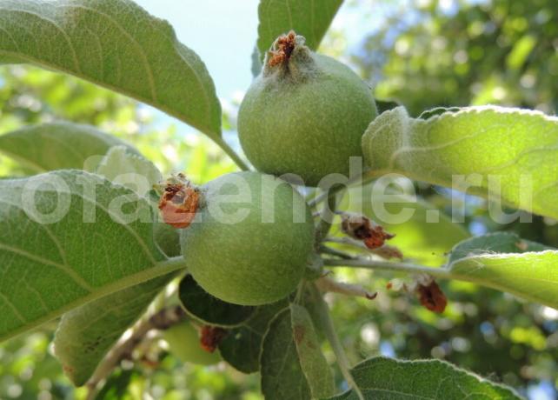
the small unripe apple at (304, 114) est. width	2.4 centimeters.
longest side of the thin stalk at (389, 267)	2.6 centimeters.
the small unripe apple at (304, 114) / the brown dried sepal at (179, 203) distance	2.7 centimeters.
